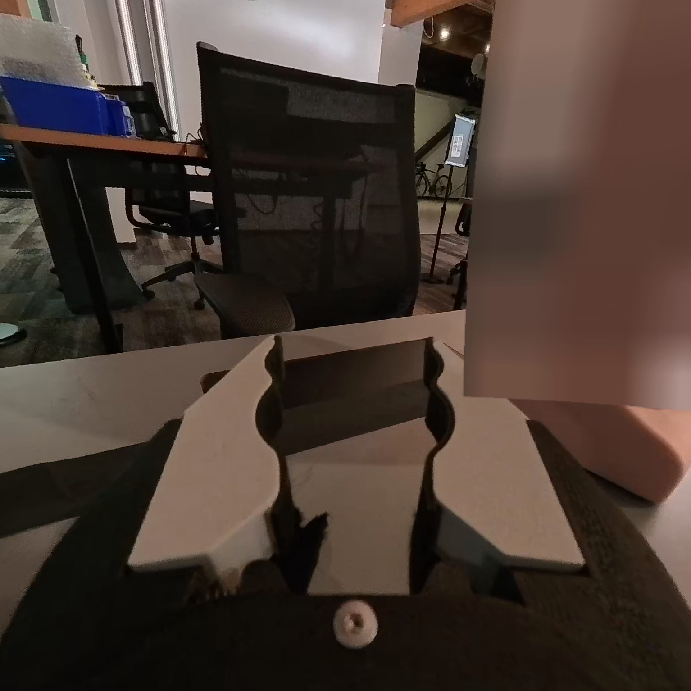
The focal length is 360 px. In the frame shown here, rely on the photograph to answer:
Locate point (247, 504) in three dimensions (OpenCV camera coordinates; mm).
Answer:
(-19, 31, 69)

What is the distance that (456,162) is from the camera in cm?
289.0

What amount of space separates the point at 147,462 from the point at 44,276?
10.560ft

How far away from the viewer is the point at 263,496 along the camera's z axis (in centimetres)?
7.0

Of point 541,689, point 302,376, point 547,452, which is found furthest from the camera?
point 302,376

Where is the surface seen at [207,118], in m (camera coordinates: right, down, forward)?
(-0.230, -0.373, 0.656)

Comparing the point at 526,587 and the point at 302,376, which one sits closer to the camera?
the point at 526,587

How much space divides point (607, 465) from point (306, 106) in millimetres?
759

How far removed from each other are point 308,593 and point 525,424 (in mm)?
130

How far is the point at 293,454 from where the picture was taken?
23.3 cm

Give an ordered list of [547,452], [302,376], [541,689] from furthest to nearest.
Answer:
[302,376] > [547,452] > [541,689]

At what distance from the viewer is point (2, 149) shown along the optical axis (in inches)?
174.60

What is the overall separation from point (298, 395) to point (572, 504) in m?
0.24

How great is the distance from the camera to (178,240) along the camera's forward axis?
3.81 metres

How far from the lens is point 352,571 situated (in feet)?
0.54

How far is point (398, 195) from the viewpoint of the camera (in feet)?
2.78

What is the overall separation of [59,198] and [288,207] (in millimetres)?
1661

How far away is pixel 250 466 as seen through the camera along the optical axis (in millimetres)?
77

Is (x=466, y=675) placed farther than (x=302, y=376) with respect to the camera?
No

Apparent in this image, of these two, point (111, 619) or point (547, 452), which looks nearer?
point (111, 619)

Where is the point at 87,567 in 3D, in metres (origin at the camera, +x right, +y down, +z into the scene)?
(-0.043, 0.037, 0.059)

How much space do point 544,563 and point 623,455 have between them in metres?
0.21

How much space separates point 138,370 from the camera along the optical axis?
0.31m
